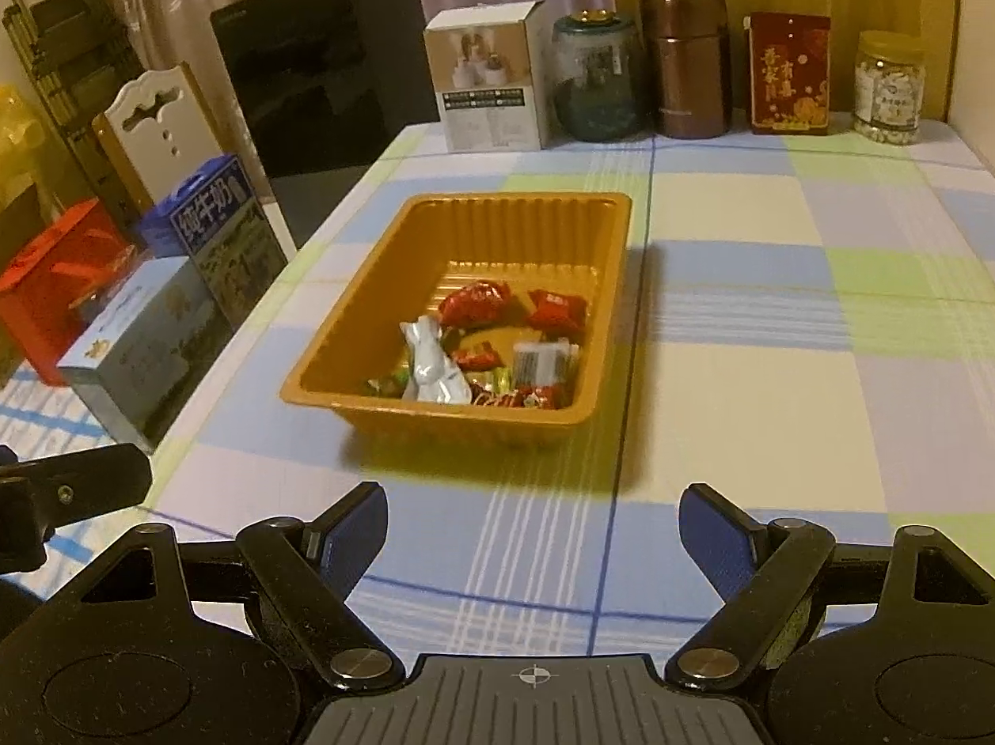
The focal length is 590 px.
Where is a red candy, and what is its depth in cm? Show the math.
Location: (476, 305)
Endpoints: (439, 312), (511, 297)
Apparent span = √((511 − 439)² + (312 − 297)²) = 74 px
Physical span ≈ 6.0 cm
Depth = focal length × physical span ÷ apparent span = 590 × 6.0 ÷ 74 = 47.8 cm
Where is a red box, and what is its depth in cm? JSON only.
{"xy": [70, 255], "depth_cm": 94.8}
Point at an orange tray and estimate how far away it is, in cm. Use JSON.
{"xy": [528, 240], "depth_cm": 55.5}
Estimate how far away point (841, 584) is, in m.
0.08
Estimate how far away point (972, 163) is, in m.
0.60
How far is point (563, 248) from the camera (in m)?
0.55
